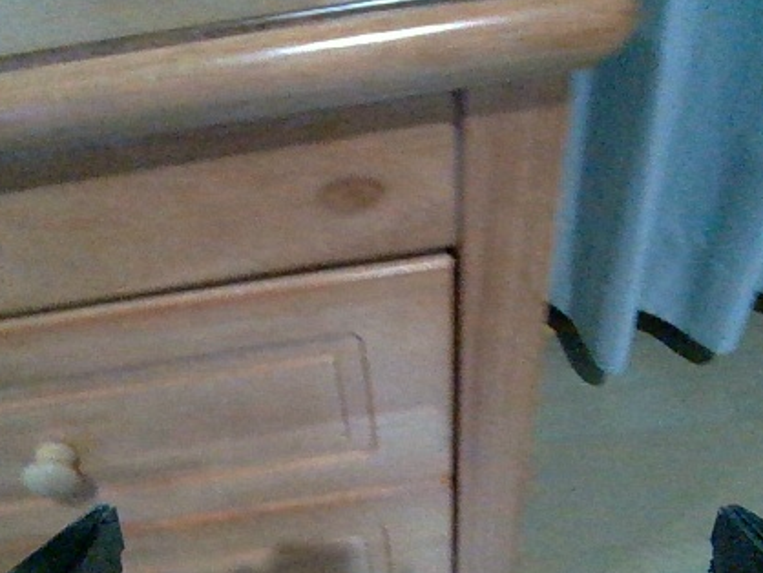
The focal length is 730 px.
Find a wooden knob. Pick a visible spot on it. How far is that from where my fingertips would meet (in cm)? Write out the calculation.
Where the fingertips would meet: at (409, 533), depth ~ 10.0 cm
Wooden knob: at (53, 479), depth ~ 35.2 cm
Ahead = object depth - fingertip depth = 35.2 - 10.0 = 25.2 cm
Right of the fingertips ~ -15.3 cm
Down from the fingertips ~ 3.1 cm
Distance = sqrt(ahead**2 + right**2 + down**2) = sqrt(25.2**2 + (-15.3)**2 + 3.1**2) = 29.6 cm
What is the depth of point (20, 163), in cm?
24.2
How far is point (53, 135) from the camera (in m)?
0.228
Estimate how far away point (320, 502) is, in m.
0.410
